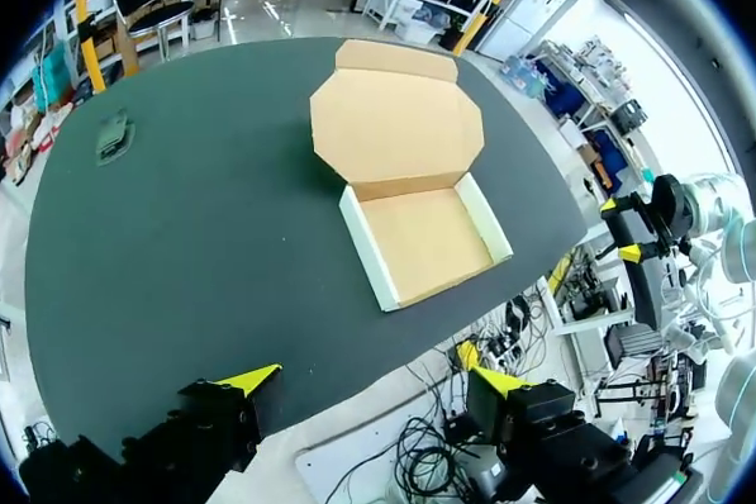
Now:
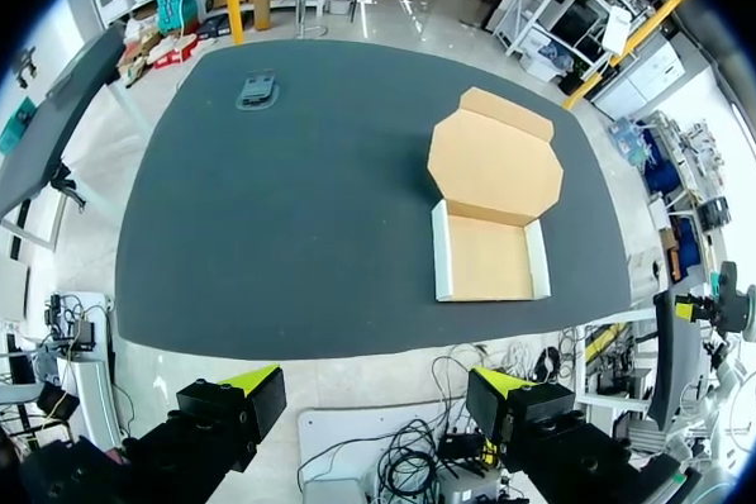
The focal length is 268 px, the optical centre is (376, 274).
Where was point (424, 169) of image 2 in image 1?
[313, 155]
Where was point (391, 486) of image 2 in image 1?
[418, 491]
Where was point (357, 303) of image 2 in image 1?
[287, 354]
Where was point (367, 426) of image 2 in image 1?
[366, 444]
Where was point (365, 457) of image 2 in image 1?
[379, 475]
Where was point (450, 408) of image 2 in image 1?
[439, 394]
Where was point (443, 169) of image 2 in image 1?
[336, 147]
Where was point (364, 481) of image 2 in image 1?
[389, 498]
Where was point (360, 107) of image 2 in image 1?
[225, 113]
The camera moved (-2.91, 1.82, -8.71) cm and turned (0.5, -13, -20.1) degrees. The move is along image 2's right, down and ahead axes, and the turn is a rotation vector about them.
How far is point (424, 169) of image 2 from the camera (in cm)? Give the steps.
Same point in image 1: (313, 155)
Lens distortion: too large to triangulate
Estimated depth ≈ 41.8 cm
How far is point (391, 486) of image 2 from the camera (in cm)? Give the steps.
Same point in image 1: (418, 491)
Lens distortion: too large to triangulate
Estimated depth ≈ 83.5 cm
